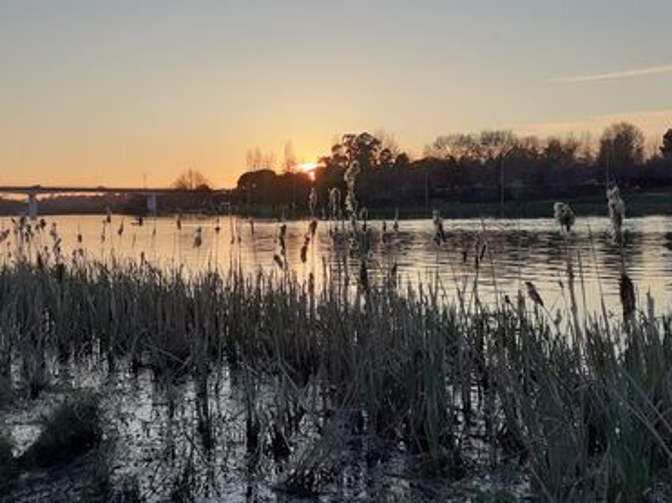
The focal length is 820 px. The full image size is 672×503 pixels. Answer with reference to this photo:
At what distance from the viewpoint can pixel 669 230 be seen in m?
37.3

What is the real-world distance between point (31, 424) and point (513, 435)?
3.68 metres

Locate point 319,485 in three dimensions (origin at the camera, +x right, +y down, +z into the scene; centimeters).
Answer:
(-10, 141, 493)

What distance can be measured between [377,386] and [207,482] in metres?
1.45

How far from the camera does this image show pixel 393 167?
62.8 m

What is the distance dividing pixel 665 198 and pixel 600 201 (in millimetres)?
7449

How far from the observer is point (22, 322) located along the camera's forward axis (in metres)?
9.12

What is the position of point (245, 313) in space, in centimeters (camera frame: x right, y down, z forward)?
(-96, 66, 863)

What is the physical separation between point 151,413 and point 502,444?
285 centimetres

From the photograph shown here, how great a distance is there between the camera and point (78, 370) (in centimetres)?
863

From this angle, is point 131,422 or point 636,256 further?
point 636,256

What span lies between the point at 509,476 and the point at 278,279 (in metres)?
4.91

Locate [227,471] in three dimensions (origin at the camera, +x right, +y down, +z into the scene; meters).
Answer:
(-0.70, 1.42, 5.23)

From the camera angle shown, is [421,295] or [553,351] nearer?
[553,351]

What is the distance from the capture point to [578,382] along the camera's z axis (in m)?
5.56

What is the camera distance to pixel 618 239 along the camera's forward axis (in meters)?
4.96

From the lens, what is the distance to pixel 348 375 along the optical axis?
20.4ft

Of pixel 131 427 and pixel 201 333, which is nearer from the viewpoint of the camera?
pixel 131 427

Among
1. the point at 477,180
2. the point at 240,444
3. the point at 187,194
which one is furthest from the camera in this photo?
the point at 477,180

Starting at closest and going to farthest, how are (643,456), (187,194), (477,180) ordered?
(643,456) → (187,194) → (477,180)

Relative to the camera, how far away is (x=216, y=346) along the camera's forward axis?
8.73 meters

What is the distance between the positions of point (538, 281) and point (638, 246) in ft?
38.1

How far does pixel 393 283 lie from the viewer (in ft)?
23.8
